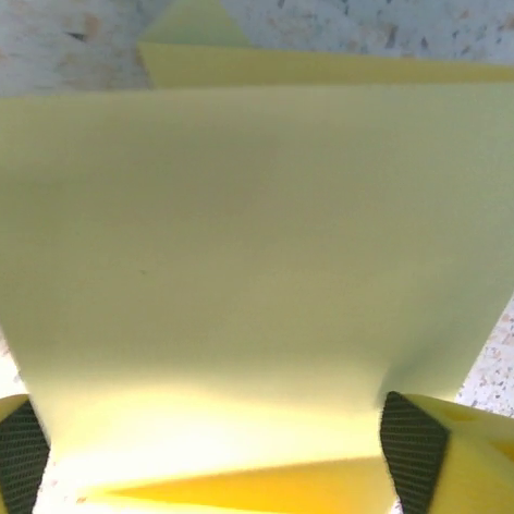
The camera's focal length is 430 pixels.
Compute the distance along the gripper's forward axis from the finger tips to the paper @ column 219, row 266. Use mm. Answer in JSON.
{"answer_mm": 7}
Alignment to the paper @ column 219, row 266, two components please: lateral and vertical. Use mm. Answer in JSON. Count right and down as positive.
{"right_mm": 1, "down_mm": -33}
